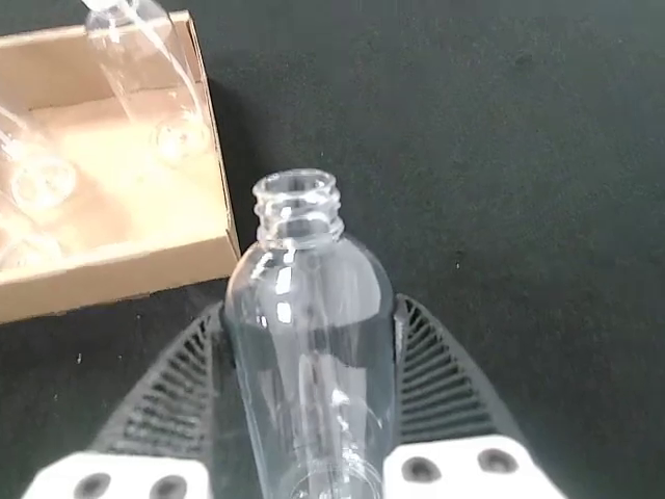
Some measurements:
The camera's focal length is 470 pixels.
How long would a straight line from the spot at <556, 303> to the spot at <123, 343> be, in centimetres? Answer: 23.4
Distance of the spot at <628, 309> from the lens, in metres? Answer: 0.256
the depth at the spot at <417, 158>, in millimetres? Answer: 296
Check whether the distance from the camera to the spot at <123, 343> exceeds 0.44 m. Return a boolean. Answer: false
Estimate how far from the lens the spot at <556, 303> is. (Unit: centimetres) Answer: 25.8
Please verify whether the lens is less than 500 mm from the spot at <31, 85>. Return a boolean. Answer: true
